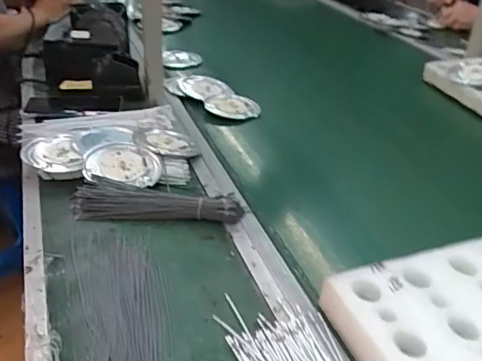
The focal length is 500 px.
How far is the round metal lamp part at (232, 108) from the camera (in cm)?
94.6
